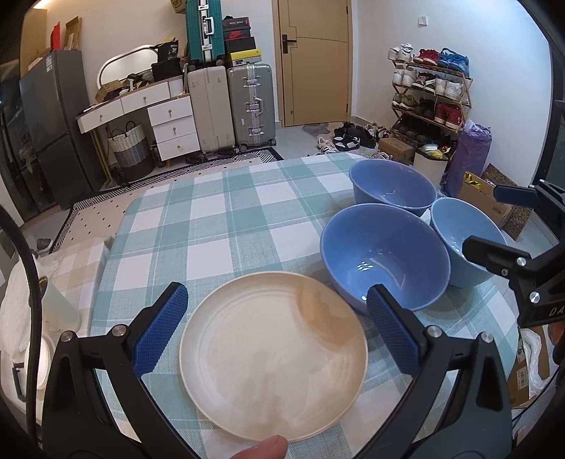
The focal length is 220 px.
Prompt: Say how much deeper the spot at pixel [280, 292] sits than the spot at pixel [321, 373]. Roughly is fine.
Response: 69 millimetres.

Prompt: Depth estimate for the spot at pixel [217, 124], please. Roughly is fine.
Response: 1527 millimetres.

Prompt: In this picture, how far from the camera is the spot at pixel [165, 107]? Roughly is fine.
Response: 1284 millimetres.

Prompt: Distance from camera to the spot at pixel [385, 132] minus distance to the spot at pixel [112, 113]: what is it? Roughly is fine.
Response: 615 millimetres.

Prompt: camera to the spot at pixel [220, 363] distance pls
Roughly is fine.
Response: 199 millimetres.

